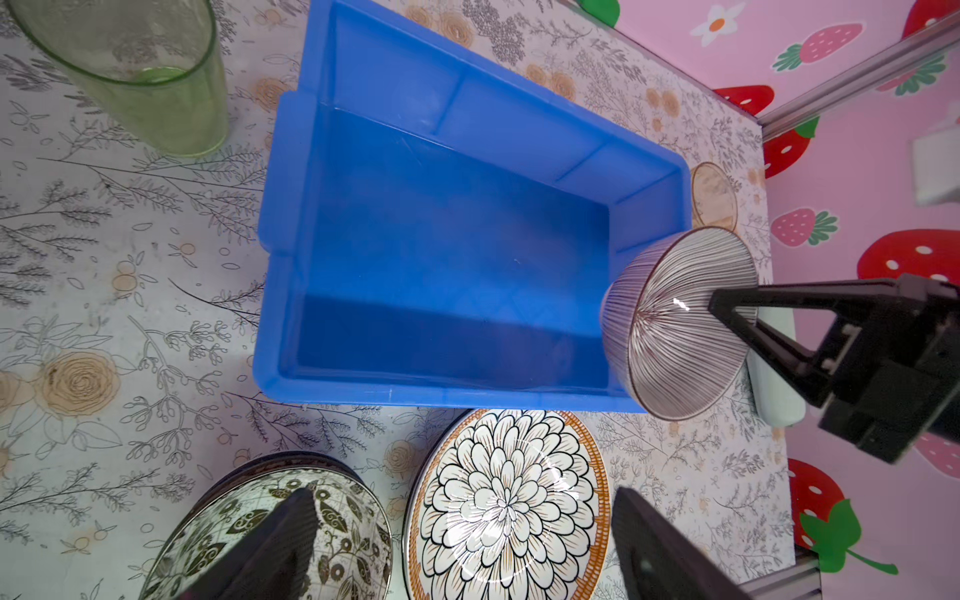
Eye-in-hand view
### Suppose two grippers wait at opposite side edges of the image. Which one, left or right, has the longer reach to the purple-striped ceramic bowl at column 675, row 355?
left

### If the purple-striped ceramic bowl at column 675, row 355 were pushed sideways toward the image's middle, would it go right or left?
left

